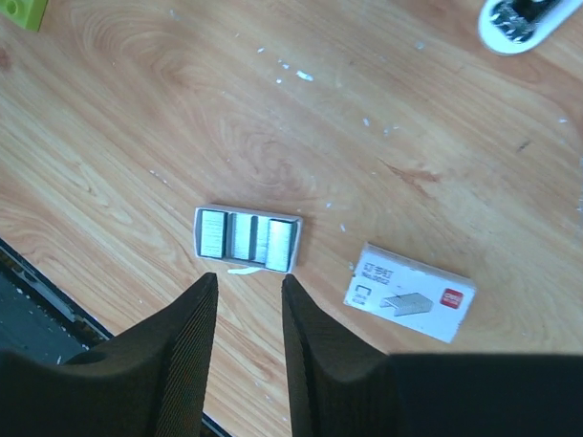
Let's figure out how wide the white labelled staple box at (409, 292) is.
0.032 meters.
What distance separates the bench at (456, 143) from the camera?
0.190 meters.
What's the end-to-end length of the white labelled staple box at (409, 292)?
0.055 meters.
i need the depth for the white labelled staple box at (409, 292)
0.196 meters.
